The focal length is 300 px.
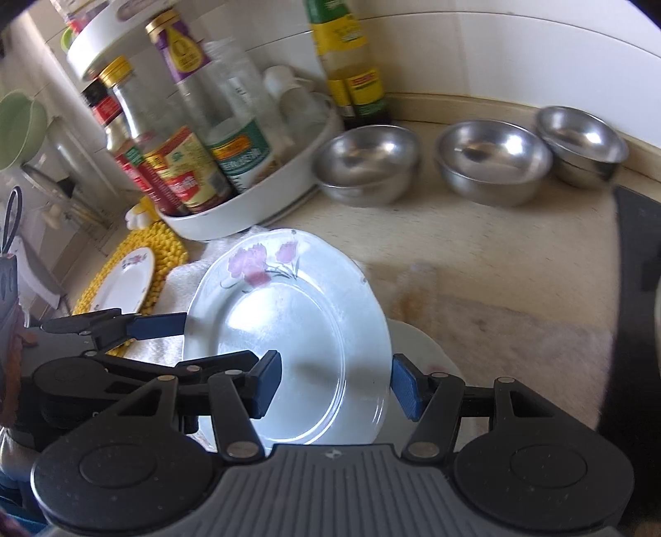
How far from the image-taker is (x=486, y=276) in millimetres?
236

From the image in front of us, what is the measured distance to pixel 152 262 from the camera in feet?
1.17

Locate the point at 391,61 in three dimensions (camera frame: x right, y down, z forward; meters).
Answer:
(0.083, -0.312, 0.344)

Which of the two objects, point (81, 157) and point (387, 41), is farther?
point (81, 157)

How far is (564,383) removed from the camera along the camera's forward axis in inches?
6.43

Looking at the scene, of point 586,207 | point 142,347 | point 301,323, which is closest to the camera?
point 301,323

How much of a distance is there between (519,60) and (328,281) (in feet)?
1.17

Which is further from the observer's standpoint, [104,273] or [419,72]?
[104,273]

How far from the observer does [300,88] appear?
0.39 metres

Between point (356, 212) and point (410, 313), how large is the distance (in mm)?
143

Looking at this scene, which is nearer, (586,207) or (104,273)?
(586,207)

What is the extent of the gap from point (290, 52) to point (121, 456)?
552 mm

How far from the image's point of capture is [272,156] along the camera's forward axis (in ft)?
1.05

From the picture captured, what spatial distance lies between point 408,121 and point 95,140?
0.54 metres

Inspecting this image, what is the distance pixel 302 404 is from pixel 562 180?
0.33m

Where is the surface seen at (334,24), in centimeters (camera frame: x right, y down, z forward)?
(0.2, -30.2, 26.4)

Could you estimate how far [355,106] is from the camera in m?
0.35

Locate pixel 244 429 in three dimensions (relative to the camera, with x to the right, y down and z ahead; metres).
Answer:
(-0.020, 0.033, 0.063)

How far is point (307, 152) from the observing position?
321 mm

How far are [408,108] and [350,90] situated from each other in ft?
0.33

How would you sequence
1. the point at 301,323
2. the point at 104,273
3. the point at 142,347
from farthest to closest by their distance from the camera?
the point at 104,273, the point at 142,347, the point at 301,323

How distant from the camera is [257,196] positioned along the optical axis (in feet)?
1.05

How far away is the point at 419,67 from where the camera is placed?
33.1 cm
